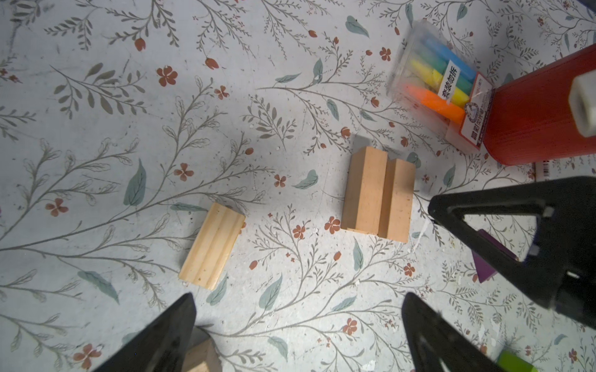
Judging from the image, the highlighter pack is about 13.8 centimetres long.
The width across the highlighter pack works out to 9.7 centimetres.
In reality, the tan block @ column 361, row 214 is 3.5 centimetres wide.
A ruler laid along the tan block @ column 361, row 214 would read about 7.5 centimetres.
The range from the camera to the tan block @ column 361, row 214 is 19.2 centimetres.
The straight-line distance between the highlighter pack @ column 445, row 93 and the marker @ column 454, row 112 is 2.5 centimetres.
